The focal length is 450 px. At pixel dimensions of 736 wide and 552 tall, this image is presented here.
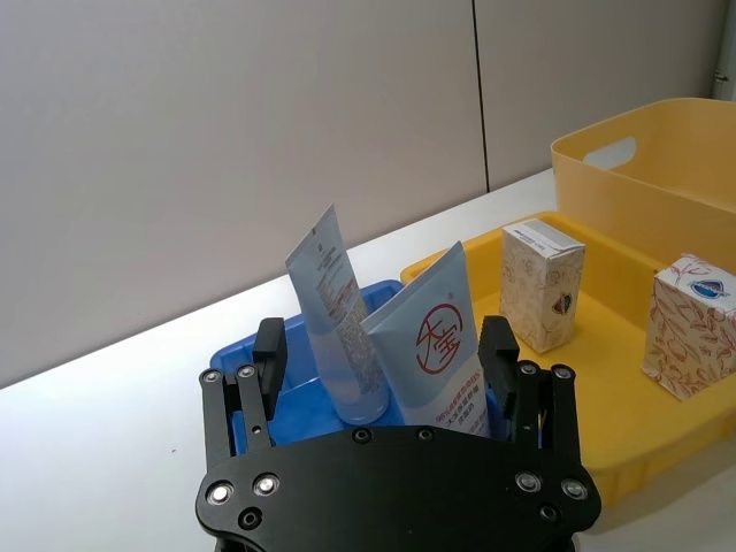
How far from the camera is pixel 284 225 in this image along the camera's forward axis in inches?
22.99

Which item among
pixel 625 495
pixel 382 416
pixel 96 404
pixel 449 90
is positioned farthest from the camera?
pixel 449 90

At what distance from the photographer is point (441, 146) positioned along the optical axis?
0.63 metres

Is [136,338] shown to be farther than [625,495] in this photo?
Yes

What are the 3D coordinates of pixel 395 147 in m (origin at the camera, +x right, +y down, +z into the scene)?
(0.037, -0.171, 0.600)

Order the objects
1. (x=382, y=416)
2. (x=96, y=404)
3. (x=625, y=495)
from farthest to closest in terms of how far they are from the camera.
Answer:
(x=96, y=404) > (x=382, y=416) > (x=625, y=495)

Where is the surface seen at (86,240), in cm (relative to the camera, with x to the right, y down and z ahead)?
(-30.7, -3.9, 49.1)

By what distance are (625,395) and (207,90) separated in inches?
18.96

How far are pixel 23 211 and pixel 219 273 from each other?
0.689 ft

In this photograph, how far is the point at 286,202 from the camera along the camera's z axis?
0.57 m

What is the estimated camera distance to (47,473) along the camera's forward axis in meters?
0.40

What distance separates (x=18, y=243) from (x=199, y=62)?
26.4 centimetres

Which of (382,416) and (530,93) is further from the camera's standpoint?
(530,93)

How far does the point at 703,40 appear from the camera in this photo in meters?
0.73

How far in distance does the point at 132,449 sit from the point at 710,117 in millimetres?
675

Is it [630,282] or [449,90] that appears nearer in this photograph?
[630,282]

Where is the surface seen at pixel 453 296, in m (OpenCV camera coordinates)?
(0.046, 0.010, 0.243)

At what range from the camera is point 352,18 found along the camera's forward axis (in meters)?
0.50

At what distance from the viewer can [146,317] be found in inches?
22.10

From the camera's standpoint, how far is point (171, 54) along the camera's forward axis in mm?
444

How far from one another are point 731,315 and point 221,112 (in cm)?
47.8

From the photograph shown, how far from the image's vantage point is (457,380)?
25.6 cm
